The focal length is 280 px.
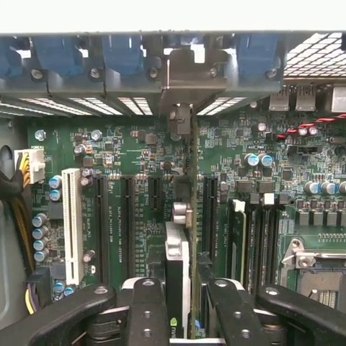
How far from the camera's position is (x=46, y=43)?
0.082m

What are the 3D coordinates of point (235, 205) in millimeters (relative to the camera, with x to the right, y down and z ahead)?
(43, 23, 197)

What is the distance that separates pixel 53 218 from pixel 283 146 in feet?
0.586

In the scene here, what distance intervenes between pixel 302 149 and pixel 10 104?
18.7cm

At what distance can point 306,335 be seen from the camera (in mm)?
90

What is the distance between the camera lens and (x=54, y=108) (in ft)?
0.500

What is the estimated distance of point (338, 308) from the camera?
226 mm

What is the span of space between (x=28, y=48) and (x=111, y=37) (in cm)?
3.2

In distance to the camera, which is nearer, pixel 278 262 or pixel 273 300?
pixel 273 300

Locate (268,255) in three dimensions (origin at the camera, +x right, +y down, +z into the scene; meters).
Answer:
(0.073, 0.063, 0.218)

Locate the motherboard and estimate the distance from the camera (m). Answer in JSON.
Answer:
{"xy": [140, 154], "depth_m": 0.210}

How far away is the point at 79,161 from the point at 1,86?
0.371 ft

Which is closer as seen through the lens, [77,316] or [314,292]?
[77,316]

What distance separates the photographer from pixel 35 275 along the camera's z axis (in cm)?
20.4

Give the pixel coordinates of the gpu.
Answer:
[177,260]

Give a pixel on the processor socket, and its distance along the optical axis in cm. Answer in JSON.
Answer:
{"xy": [330, 270], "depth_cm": 22.1}

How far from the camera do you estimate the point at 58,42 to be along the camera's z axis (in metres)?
0.083

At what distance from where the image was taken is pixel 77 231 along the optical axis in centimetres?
20.5

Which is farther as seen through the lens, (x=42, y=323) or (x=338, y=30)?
(x=42, y=323)

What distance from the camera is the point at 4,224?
0.614 feet
